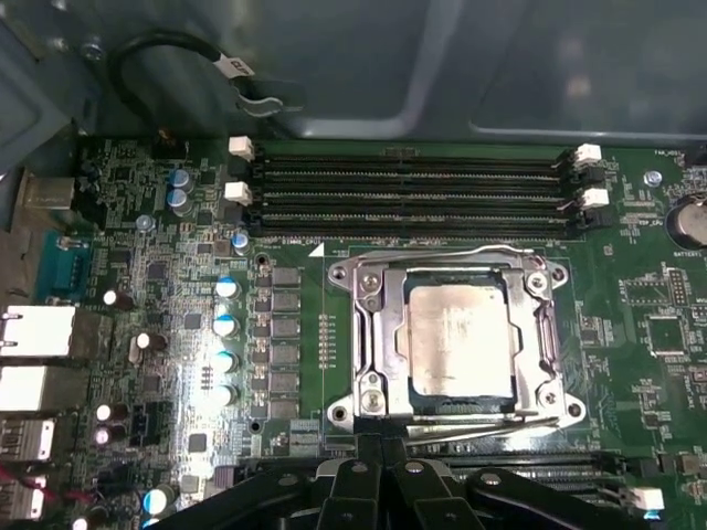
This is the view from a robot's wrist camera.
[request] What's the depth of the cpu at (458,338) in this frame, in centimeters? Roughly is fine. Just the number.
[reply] 17
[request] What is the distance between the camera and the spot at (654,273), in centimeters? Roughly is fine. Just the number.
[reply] 19
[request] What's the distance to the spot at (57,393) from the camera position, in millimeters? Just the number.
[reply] 151
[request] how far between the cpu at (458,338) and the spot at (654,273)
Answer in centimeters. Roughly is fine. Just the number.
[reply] 10
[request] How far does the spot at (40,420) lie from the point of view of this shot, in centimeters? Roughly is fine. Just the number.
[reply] 15
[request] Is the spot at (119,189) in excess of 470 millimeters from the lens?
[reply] No
